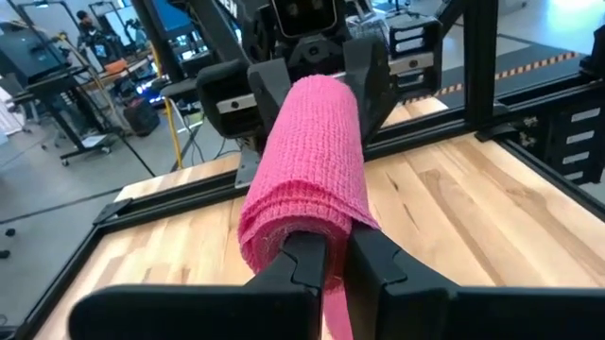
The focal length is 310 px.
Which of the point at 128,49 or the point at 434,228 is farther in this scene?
the point at 128,49

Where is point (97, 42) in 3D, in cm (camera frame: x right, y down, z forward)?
(-269.3, -169.1, 393.9)

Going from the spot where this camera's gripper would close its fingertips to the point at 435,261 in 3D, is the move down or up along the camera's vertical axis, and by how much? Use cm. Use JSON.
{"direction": "down", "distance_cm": 8.1}

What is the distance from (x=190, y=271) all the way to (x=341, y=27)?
380mm

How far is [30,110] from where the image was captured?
442.2 centimetres

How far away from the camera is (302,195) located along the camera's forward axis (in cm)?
8.9

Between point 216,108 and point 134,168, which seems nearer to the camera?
point 216,108

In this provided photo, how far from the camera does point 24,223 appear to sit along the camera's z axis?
114.82 inches

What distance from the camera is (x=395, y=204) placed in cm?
43.9

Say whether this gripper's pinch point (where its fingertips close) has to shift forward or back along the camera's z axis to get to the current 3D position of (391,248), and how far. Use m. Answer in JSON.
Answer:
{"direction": "back", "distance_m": 0.036}

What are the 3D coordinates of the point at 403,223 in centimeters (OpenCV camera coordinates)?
(13.0, 6.7, 40.6)

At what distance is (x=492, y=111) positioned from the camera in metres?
0.51

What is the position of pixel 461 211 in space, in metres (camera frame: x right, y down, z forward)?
(0.203, 0.050, 0.395)

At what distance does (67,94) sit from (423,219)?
467.9cm

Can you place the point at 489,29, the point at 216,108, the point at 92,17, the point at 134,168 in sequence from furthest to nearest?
the point at 92,17
the point at 134,168
the point at 489,29
the point at 216,108

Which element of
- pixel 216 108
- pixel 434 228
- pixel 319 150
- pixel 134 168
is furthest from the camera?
pixel 134 168

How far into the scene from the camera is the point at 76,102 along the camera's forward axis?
3.81 meters

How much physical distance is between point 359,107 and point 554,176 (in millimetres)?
367

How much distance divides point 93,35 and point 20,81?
1.02 metres

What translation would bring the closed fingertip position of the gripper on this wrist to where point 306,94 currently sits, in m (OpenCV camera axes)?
(-0.009, -0.056, 0.034)

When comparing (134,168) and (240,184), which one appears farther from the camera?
(134,168)

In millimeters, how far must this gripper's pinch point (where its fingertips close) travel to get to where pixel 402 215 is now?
333

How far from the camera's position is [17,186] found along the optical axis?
3857mm

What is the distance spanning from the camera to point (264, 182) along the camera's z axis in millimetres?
99

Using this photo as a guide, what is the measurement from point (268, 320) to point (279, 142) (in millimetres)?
87

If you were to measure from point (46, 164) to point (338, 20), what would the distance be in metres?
5.45

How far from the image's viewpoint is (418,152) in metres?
0.53
